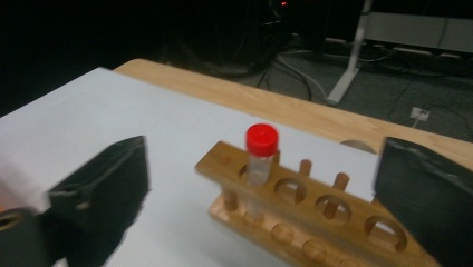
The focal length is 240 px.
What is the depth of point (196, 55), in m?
1.606
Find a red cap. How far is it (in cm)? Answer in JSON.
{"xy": [261, 134], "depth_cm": 14.9}
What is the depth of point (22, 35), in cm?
87.9
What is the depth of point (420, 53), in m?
1.715
